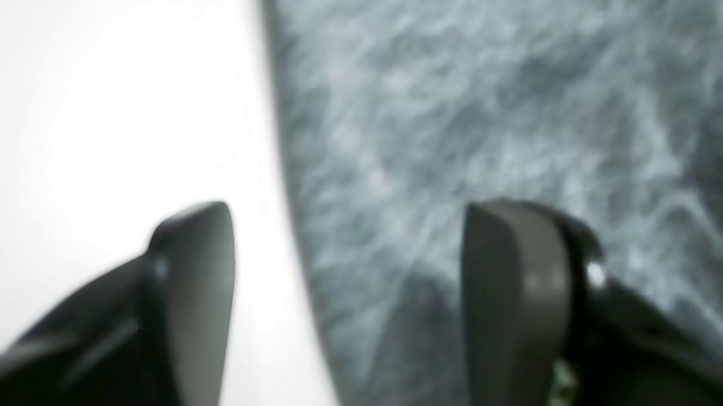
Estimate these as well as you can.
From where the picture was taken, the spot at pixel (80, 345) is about 7 centimeters away.
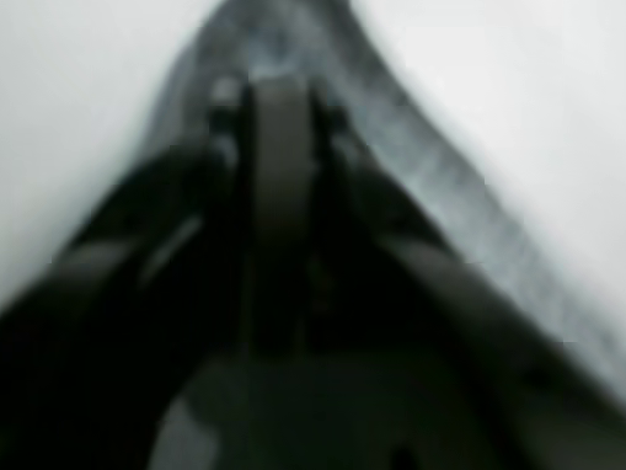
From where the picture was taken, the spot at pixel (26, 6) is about 18 centimeters away.
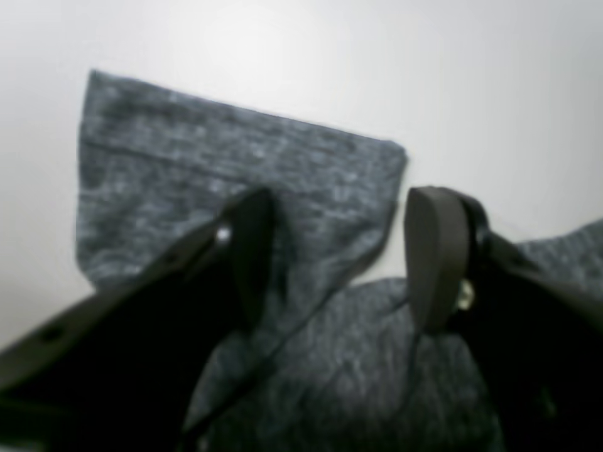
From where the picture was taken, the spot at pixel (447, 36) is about 11 centimeters away.
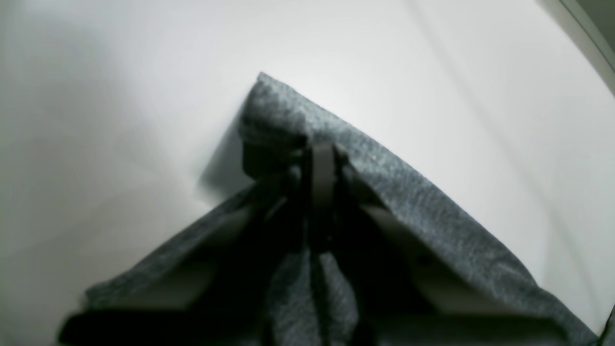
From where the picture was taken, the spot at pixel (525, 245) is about 21 centimeters away.
